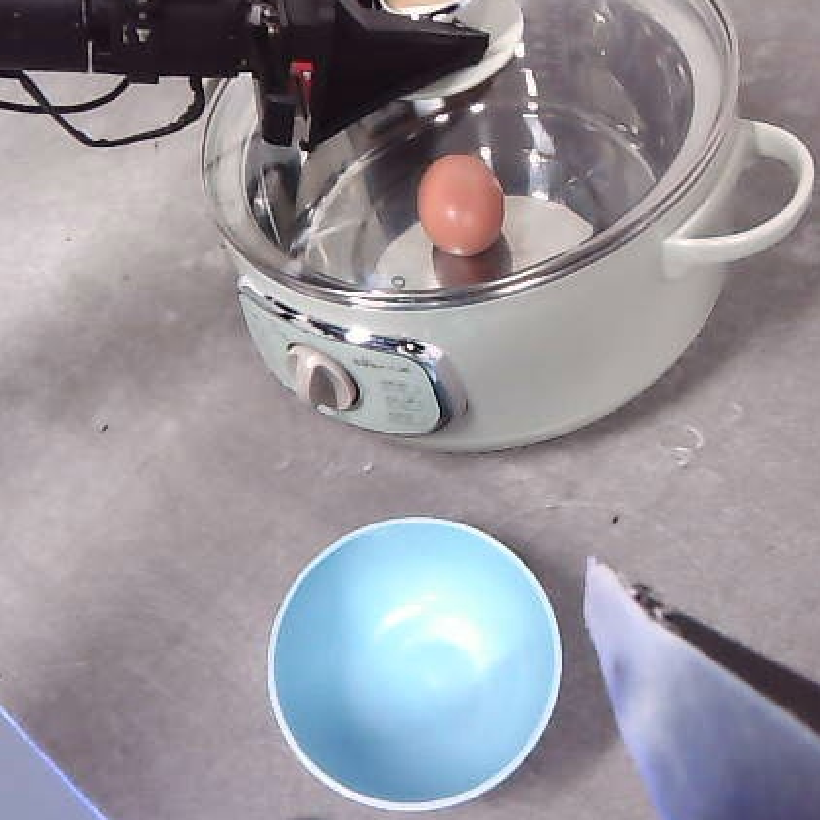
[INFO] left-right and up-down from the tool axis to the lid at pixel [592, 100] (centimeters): right 15.2, then up 6.5
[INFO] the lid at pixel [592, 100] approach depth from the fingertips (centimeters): 36.6
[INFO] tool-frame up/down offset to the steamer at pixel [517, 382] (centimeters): down 4.7
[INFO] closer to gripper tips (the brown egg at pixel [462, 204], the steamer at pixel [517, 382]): steamer
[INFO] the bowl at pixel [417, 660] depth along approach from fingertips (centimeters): 22.0
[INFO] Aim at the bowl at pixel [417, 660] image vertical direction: down
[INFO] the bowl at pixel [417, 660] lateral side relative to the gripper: right
